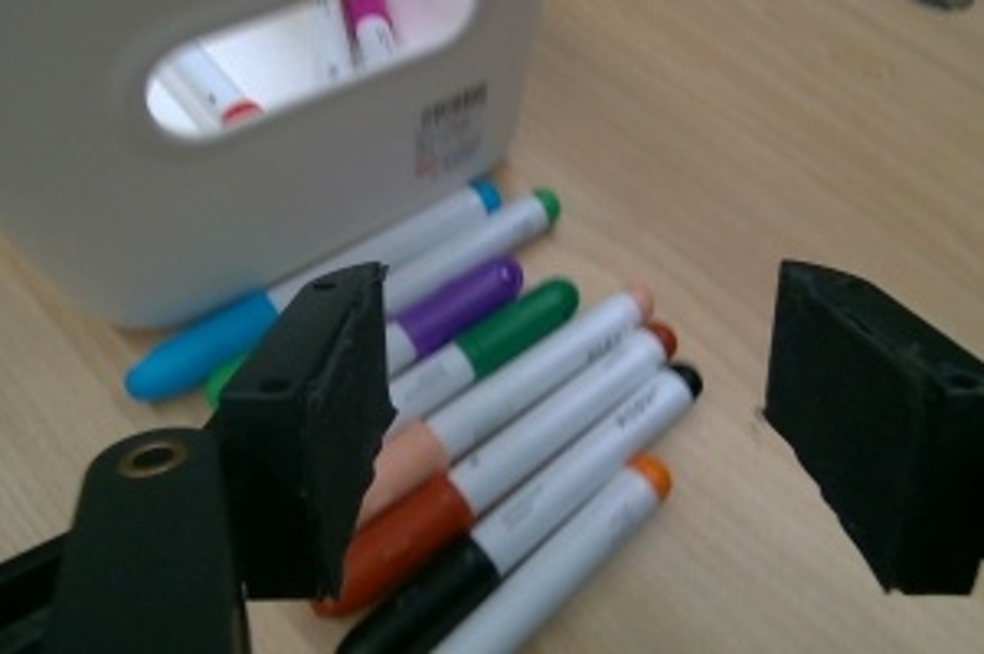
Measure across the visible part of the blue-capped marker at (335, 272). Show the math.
Physical size ~ 13.3 cm
Edge pixels: (132, 390), (492, 183)
Size in pixels = sqrt((492 - 132)**2 + (390 - 183)**2) = 415 px
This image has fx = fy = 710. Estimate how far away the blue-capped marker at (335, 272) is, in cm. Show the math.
Depth = focal length * physical size / size in pixels = 710 * 13.3 / 415 = 22.8 cm
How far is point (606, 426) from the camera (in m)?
0.214
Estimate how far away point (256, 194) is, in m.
0.190
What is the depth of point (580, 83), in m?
0.313
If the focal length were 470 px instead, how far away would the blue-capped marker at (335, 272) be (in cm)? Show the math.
Depth = focal length * physical size / size in pixels = 470 * 13.3 / 415 = 15.1 cm
